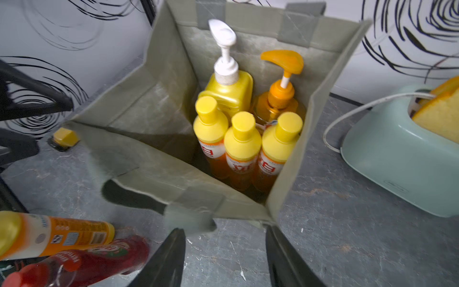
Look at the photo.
The small orange dish soap bottle @ (276, 102) vs. the big yellow bottle @ (281, 135) — which is nearer the gripper?
The big yellow bottle.

